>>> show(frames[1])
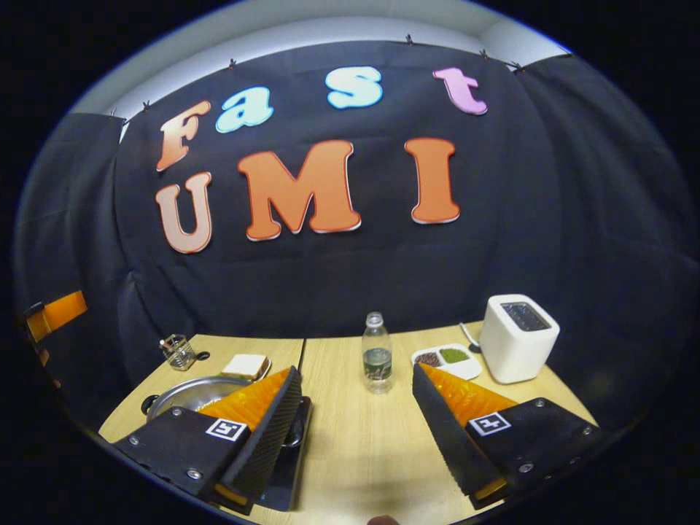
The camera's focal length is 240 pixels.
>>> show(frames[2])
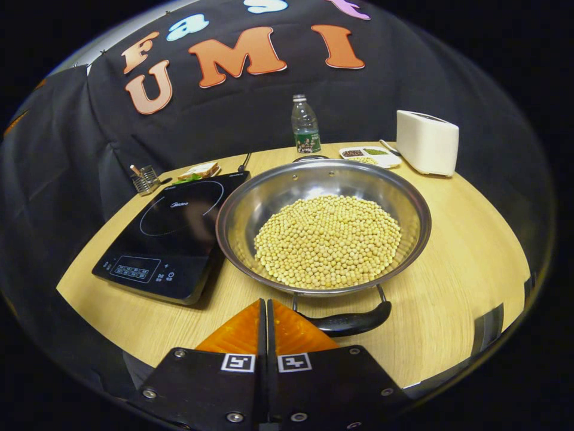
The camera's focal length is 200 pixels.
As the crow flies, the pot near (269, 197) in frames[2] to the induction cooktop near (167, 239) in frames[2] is 16.8 centimeters.
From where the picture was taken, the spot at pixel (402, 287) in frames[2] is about 17.8 centimeters away.
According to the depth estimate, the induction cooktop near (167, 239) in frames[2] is 23.4 centimeters from the camera.
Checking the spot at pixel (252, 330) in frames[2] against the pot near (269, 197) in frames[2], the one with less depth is the spot at pixel (252, 330) in frames[2].
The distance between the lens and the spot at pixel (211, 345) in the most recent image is 7.2 centimeters.
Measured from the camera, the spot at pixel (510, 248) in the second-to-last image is 69.2 centimeters away.
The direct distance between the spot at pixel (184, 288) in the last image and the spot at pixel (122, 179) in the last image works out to 89.2 centimeters.
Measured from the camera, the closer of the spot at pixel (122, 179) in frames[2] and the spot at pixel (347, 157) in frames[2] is the spot at pixel (347, 157) in frames[2].
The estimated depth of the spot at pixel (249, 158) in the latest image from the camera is 67.4 centimeters.
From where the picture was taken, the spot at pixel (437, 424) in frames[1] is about 8.2 centimeters away.
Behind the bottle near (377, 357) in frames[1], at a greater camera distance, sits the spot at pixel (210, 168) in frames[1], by 19.6 centimeters.
